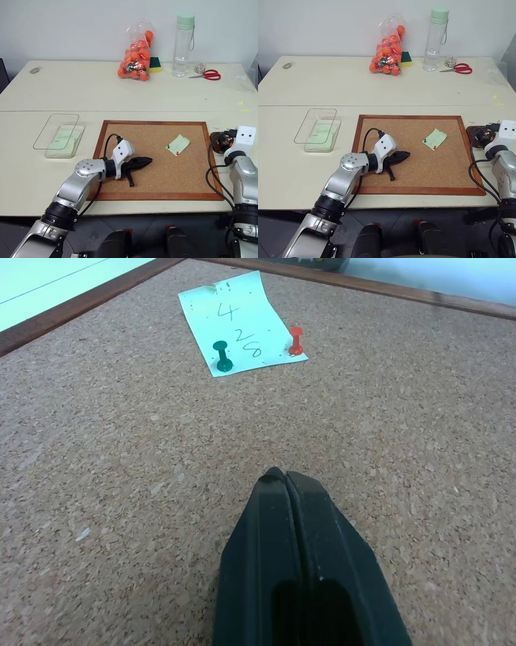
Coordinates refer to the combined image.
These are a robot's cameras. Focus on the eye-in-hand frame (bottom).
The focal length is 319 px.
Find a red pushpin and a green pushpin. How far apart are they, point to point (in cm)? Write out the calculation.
Red pushpin: at (296, 341), depth: about 15.9 cm
Green pushpin: at (222, 355), depth: about 15.1 cm
Gap in the image plane: about 3.8 cm
Depth gap = 15.9 - 15.1 = 0.8 cm
Distance = sqrt(gap in the image plane^2 + depth gap^2) = sqrt(3.8^2 + 0.8^2) = 3.9 cm
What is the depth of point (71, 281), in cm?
24.4
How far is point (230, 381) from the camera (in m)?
0.147
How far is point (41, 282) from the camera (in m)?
0.240
